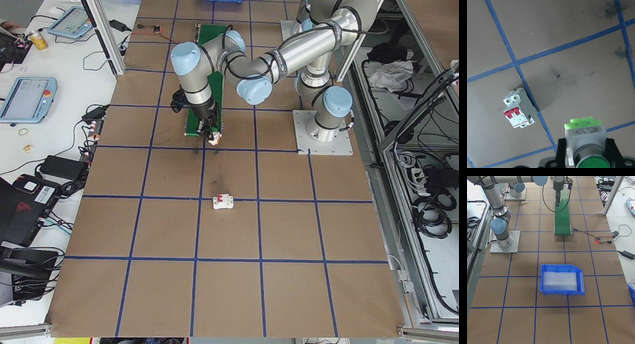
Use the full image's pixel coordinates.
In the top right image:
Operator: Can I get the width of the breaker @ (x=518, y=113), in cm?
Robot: 6.7 cm
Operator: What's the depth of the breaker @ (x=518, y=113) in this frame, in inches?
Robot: 14.3 in
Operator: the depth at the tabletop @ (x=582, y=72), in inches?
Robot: 15.4 in
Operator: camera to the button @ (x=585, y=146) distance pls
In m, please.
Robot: 0.140 m
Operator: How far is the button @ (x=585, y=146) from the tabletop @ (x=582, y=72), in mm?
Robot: 265 mm
